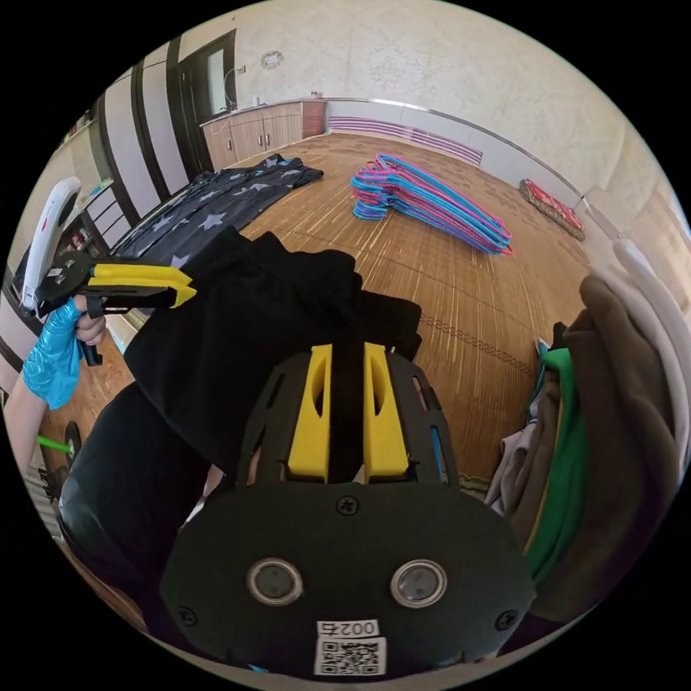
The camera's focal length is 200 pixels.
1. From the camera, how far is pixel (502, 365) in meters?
About 0.208 m
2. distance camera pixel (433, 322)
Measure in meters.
About 0.223 m
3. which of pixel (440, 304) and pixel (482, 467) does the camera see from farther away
Pixel (440, 304)
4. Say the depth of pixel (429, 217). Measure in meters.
About 0.307 m
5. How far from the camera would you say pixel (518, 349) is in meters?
About 0.222 m
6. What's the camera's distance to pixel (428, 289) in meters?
About 0.246 m
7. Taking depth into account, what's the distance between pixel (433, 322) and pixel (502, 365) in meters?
About 0.106 m
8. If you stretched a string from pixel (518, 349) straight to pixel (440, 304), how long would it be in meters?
About 0.134 m
